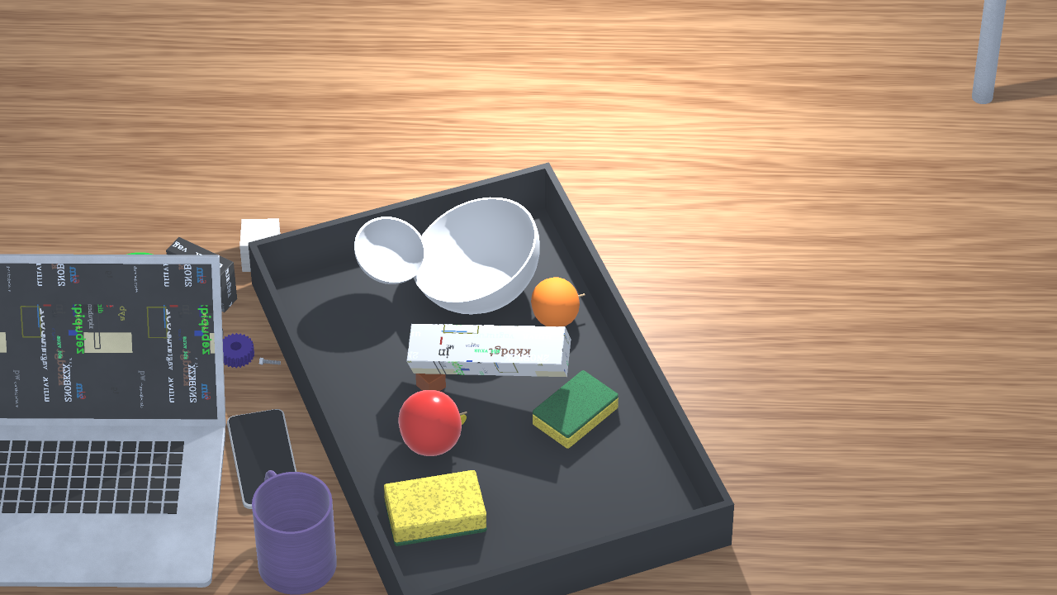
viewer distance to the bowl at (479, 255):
412 centimetres
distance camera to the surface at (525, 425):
394 centimetres
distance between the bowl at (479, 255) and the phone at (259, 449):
40 centimetres
